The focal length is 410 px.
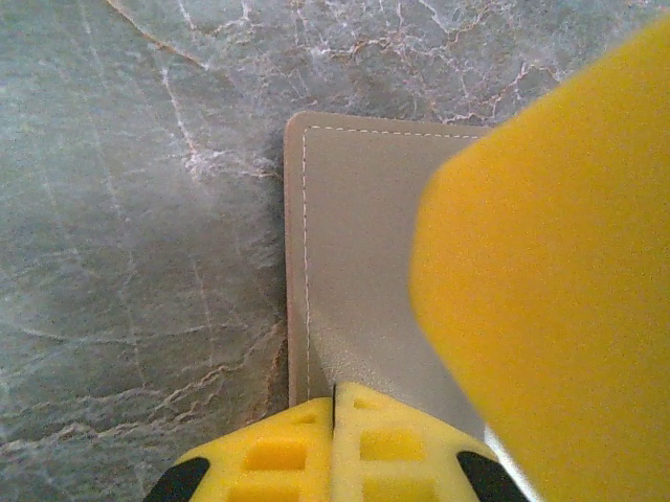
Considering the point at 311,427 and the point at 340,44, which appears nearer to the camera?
the point at 311,427

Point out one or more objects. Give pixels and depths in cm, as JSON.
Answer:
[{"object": "card holder", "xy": [356, 251], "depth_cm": 10.0}]

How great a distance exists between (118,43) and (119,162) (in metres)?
0.023

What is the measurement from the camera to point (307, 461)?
0.206 ft

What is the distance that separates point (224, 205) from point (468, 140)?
0.231 feet

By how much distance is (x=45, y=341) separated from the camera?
0.075 meters

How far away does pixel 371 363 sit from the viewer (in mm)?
102

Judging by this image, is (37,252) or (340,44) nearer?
(37,252)

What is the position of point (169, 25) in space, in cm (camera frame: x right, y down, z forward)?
(-3.3, -4.6, 8.3)

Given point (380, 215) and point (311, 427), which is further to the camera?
point (380, 215)

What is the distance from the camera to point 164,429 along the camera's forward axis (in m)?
0.084

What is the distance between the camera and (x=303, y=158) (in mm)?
95

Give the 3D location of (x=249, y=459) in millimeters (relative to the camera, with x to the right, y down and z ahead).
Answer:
(-14, 36, 70)

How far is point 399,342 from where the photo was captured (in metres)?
0.106

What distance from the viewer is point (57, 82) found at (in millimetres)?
75

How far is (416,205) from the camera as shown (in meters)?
0.108

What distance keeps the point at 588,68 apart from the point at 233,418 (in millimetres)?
154

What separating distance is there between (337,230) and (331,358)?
0.100 ft
